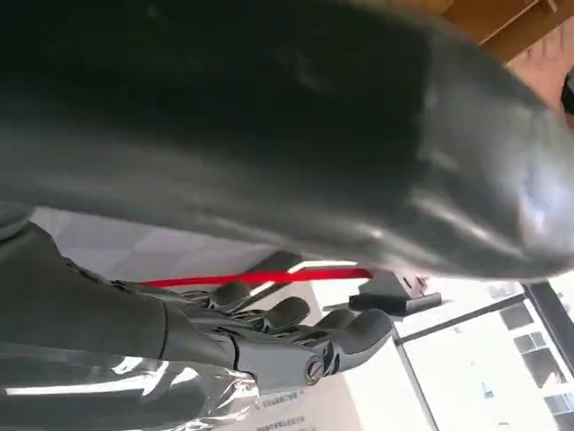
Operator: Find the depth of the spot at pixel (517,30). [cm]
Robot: approx. 34.1 cm
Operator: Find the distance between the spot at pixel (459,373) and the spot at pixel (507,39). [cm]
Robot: approx. 387.2 cm
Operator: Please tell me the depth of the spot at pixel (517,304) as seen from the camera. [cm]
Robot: approx. 332.1 cm
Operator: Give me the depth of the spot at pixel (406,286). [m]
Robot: approx. 1.316 m
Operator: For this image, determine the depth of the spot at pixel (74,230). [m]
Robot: approx. 2.171 m
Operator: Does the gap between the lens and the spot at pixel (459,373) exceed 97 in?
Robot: yep
